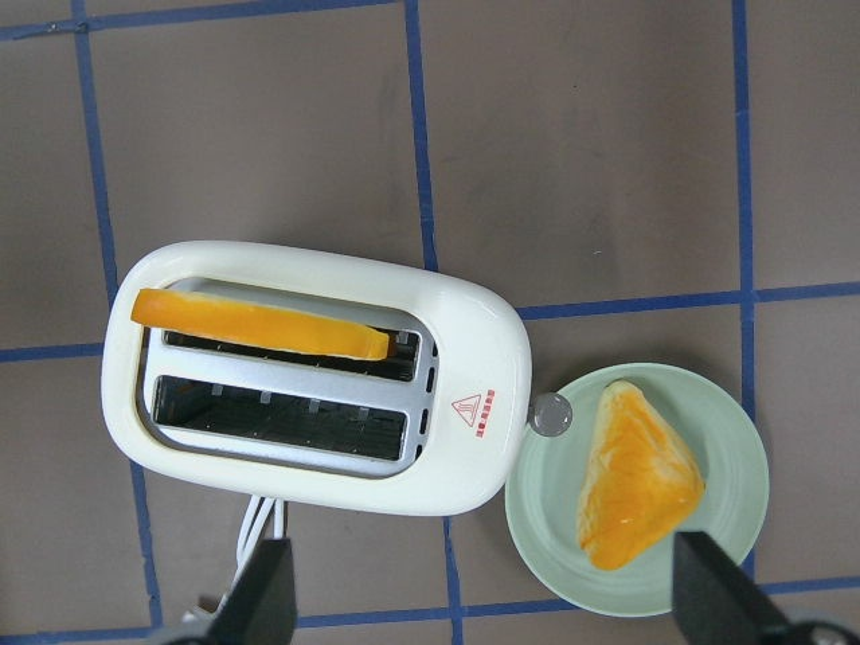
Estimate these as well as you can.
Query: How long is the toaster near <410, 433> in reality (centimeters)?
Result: 21.8 cm
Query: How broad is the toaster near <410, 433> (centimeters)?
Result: 12.9 cm
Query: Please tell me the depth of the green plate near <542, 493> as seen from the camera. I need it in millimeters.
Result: 491 mm
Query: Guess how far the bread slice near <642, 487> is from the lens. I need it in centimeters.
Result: 44.2 cm
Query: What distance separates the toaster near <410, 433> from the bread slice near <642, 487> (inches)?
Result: 8.2 in
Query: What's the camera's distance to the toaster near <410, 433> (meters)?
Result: 0.323 m
